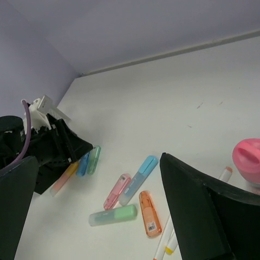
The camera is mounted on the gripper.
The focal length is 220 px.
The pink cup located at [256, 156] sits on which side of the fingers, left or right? Pretty sure it's right.
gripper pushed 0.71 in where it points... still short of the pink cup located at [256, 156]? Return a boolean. True
